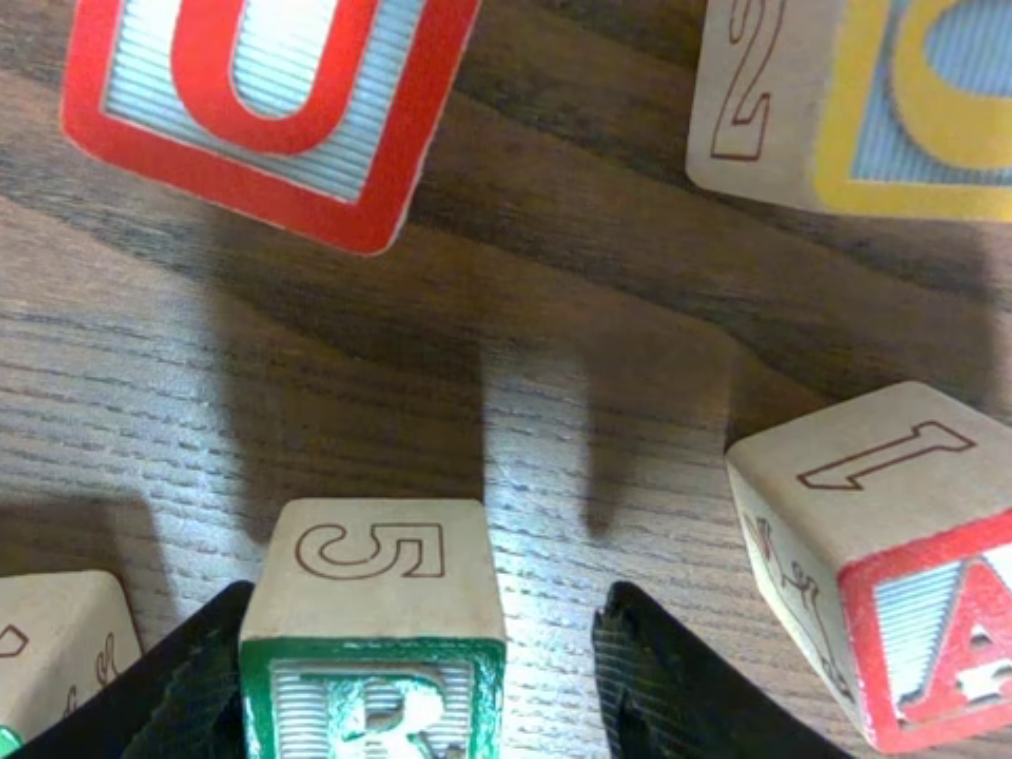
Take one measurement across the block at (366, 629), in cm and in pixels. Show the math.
Actual size ~ 2.9 cm
Edge pixels: (243, 629), (502, 629)
Apparent size = 502 - 243 = 259 px
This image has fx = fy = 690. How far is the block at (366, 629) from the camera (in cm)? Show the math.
Depth = focal length * actual size / apparent size = 690 * 2.9 / 259 = 7.7 cm
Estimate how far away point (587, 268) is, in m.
0.09
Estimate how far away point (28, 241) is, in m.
0.09
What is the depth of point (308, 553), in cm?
8.9
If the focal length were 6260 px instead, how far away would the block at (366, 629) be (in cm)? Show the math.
Depth = focal length * actual size / apparent size = 6260 * 2.9 / 259 = 70.1 cm
